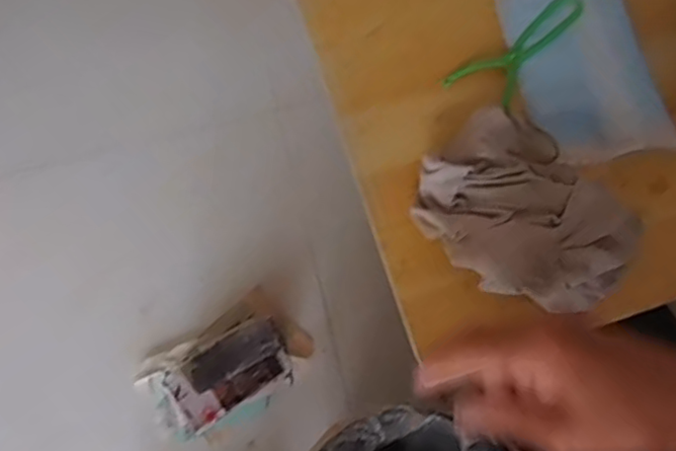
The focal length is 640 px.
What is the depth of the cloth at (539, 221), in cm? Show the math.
Opposite edges: (442, 148), (607, 296)
Physical size ~ 15.7 cm
Apparent size = sqrt((607 - 442)**2 + (296 - 148)**2) = 222 px
Depth = focal length * physical size / apparent size = 640 * 15.7 / 222 = 45.3 cm
